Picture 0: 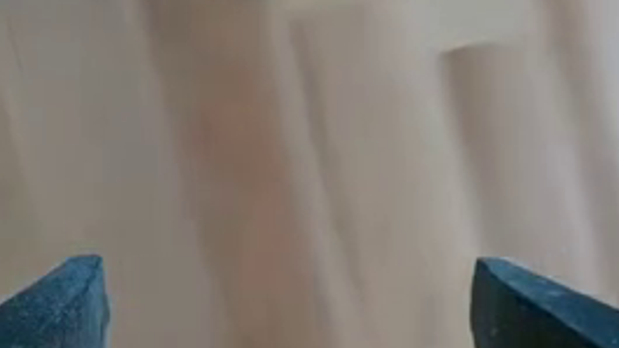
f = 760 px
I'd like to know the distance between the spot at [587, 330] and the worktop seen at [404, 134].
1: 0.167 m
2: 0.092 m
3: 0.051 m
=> 1: 0.167 m
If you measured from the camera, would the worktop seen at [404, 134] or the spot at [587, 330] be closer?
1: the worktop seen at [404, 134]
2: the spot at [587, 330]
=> 2: the spot at [587, 330]
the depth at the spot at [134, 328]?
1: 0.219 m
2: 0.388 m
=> 1: 0.219 m
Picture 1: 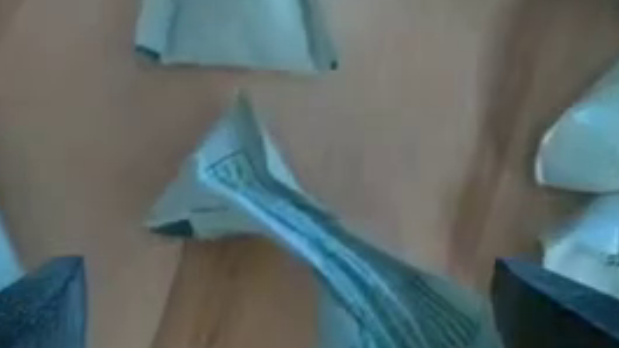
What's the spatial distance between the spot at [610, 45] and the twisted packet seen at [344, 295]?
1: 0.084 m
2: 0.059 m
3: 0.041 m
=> 2: 0.059 m
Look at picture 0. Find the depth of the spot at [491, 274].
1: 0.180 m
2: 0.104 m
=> 2: 0.104 m
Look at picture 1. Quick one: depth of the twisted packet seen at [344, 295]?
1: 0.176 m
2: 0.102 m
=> 2: 0.102 m
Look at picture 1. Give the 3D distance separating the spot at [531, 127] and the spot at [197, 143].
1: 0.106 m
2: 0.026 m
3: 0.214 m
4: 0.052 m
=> 4: 0.052 m
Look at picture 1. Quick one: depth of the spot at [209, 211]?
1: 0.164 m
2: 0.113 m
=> 2: 0.113 m
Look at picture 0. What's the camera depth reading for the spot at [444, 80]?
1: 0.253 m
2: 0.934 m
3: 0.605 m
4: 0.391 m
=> 1: 0.253 m
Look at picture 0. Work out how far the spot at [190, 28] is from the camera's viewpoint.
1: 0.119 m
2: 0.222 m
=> 2: 0.222 m
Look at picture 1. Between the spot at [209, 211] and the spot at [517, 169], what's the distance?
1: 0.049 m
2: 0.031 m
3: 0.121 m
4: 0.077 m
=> 1: 0.049 m
